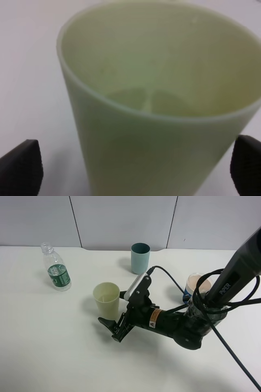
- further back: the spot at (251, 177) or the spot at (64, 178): the spot at (64, 178)
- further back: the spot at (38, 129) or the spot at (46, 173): the spot at (38, 129)
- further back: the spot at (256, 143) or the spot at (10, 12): the spot at (10, 12)
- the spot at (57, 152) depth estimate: 17 cm
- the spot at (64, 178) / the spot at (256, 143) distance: 11 cm
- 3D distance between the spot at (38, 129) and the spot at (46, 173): 4 cm
